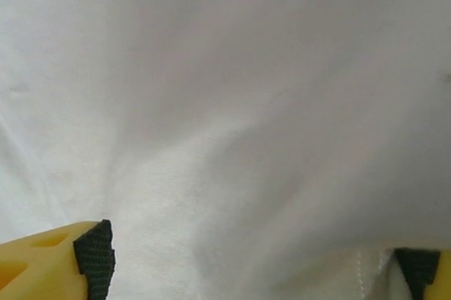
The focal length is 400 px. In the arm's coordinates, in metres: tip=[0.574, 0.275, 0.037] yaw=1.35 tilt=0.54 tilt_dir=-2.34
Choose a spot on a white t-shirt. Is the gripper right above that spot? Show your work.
White t-shirt: at (294, 69)
Spot straight below the gripper: (281, 215)
Gap right in the image ≈ 0.002 m
Gap up in the image ≈ 0.039 m
Image right, in the arm's axes = (cos(yaw), sin(yaw)) = (cos(1.35), sin(1.35)) = (0.219, 0.976)
Image up, in the arm's axes = (-sin(yaw), cos(yaw)) = (-0.976, 0.219)
Move = gap right × image right + gap up × image up = 0.002 × (0.219, 0.976) + 0.039 × (-0.976, 0.219) = (-0.038, 0.010) m
Goal = tip + move = (0.574, 0.275) + (-0.038, 0.010) = (0.536, 0.285) m
Length of the move = √((-0.038)² + 0.010²) = 0.039 m
Lined up (within 0.02 m)? 0.039 ≥ 0.02, so no
